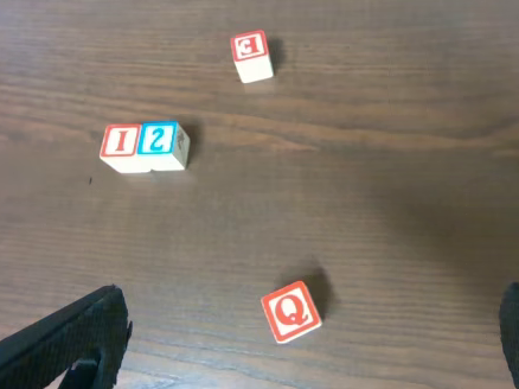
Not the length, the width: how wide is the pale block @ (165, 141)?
Probably around 3.9 centimeters.
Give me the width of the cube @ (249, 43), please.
That'd be about 3.0 centimeters.
